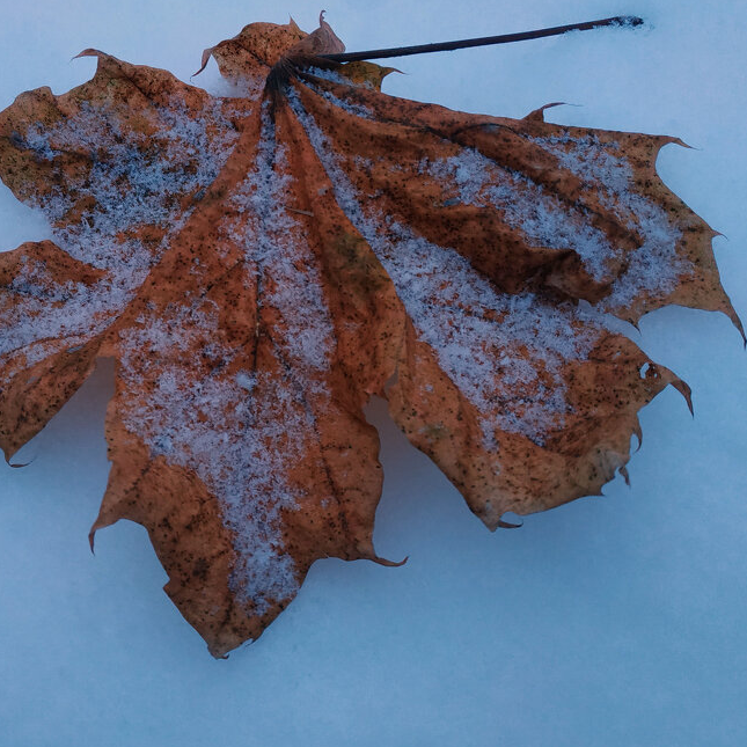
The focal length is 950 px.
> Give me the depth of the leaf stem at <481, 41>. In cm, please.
~16.4 cm
